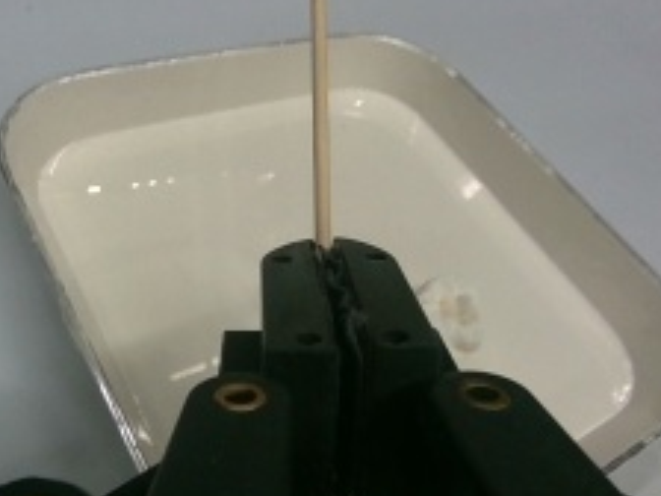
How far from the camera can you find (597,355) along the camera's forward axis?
18.8 centimetres

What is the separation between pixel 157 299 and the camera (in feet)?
0.51

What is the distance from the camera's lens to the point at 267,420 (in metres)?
0.07

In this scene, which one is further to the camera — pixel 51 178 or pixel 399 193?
pixel 399 193

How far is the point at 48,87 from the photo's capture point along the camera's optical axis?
163mm

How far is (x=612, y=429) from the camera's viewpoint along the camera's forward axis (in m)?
0.17

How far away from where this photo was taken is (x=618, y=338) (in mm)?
191

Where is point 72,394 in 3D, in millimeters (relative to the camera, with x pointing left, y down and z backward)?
(57, 32, -134)

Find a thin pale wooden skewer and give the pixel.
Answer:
(320, 84)

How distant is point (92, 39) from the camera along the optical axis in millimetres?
211

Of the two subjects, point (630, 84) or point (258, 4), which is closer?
point (258, 4)

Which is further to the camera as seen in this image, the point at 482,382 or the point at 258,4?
the point at 258,4

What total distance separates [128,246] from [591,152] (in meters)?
0.18

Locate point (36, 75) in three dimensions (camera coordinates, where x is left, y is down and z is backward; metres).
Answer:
(0.091, -0.054, -0.192)

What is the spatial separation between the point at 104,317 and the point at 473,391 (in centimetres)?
9.9

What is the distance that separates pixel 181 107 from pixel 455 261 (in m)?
0.09

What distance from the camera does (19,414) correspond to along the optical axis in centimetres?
12.7

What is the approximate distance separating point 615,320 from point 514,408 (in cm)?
13.4
